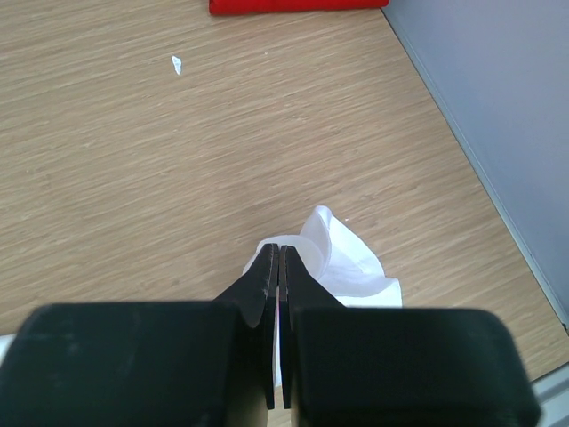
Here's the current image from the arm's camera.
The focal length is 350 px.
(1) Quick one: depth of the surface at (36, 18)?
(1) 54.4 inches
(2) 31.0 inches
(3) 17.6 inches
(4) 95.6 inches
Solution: (3) 17.6 inches
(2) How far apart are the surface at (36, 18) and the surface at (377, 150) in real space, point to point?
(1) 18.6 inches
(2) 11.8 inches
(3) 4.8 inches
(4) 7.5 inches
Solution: (1) 18.6 inches
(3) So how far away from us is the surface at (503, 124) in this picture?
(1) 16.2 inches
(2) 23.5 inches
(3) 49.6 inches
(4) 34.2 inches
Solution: (1) 16.2 inches
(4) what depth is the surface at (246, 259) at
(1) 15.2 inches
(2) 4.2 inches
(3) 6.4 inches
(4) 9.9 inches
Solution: (1) 15.2 inches
